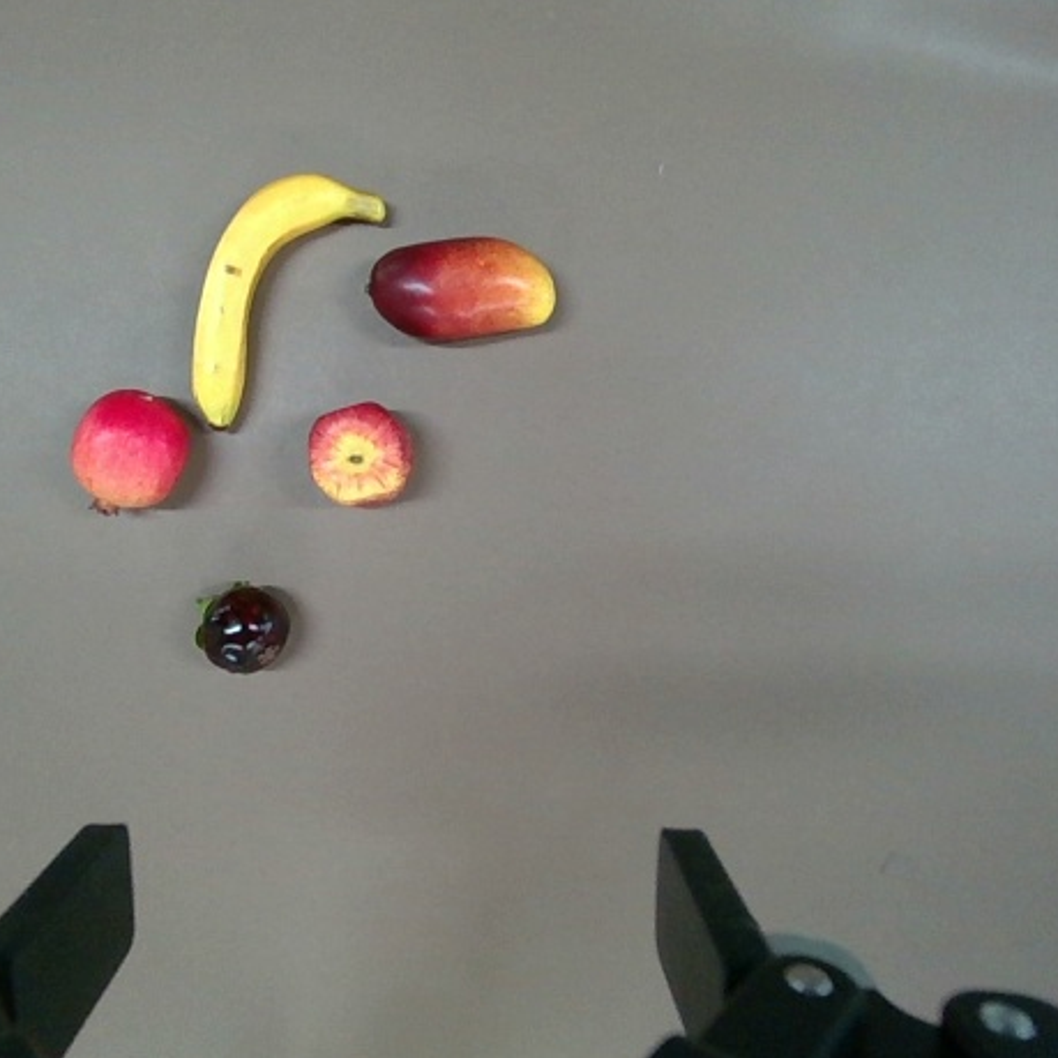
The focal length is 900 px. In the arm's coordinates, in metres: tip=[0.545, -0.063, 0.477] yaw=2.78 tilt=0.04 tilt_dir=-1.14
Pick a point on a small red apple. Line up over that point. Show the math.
Small red apple: pixel (363, 457)
Going straight down, the gripper lands at: (455, 583)
Error right in the picture ≈ -0.056 m
Error up in the picture ≈ 0.089 m
Picture right, in the arm's axes = (cos(yaw), sin(yaw)) = (cos(2.78), sin(2.78)) = (-0.935, 0.354)
Picture up, in the arm's axes = (-sin(yaw), cos(yaw)) = (-0.354, -0.935)
Move = error right × picture right + error up × picture up = -0.056 × (-0.935, 0.354) + 0.089 × (-0.354, -0.935) = (0.021, -0.103) m
Goal = tip + move = (0.545, -0.063) + (0.021, -0.103) = (0.566, -0.166) m
Length of the move = √(0.021² + (-0.103)²) = 0.105 m
Lined up already (within 0.02 m)? 0.105 ≥ 0.02, so no
